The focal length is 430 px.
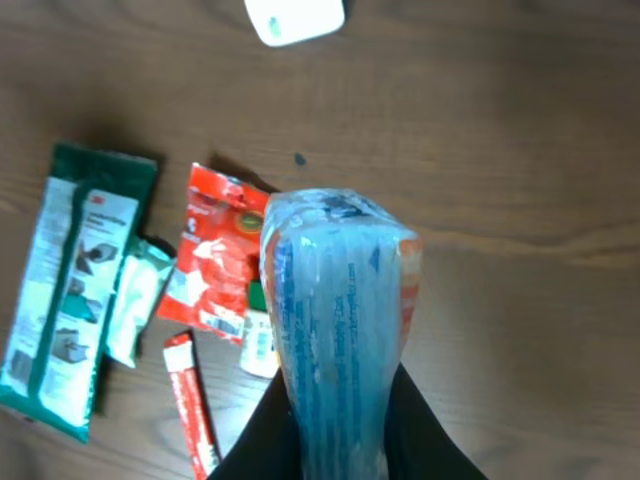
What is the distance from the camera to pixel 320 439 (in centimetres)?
6.2

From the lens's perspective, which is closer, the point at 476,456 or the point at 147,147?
the point at 476,456

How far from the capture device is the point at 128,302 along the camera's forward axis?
1.478 ft

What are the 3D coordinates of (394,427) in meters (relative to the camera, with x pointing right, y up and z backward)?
(0.011, -0.026, -0.061)

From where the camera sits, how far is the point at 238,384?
456 mm

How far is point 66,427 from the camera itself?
45.7 centimetres

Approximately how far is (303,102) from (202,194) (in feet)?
0.463

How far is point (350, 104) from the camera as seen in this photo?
0.442 m

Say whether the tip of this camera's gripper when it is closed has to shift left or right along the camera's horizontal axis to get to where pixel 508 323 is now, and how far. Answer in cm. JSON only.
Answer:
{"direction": "right", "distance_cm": 18.0}

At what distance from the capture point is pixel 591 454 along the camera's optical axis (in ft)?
1.305

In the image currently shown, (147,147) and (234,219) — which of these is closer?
(234,219)

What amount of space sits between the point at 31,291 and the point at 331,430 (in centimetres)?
53.0

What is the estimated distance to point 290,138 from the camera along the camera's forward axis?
0.452 metres

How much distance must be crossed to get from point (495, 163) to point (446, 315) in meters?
0.156

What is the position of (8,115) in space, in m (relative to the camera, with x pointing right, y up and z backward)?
(-0.363, 0.146, -0.509)

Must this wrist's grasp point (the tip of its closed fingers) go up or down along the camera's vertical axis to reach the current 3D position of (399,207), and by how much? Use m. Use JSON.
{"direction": "up", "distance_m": 0.067}

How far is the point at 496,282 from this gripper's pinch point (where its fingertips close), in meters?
0.362

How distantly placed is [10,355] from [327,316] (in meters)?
0.564

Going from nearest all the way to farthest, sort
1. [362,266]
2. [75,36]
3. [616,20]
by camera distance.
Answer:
1. [362,266]
2. [616,20]
3. [75,36]

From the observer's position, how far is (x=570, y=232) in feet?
1.326

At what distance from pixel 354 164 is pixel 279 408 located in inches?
15.41

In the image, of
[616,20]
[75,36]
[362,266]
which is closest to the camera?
[362,266]

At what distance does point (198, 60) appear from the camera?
1.545ft

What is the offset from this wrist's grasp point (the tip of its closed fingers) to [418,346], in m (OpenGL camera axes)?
(0.095, -0.070, -0.331)

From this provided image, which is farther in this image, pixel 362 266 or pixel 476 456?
pixel 476 456

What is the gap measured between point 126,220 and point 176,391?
18.5cm

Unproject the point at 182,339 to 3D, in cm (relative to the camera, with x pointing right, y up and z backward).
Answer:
(-14.5, -10.5, -46.0)
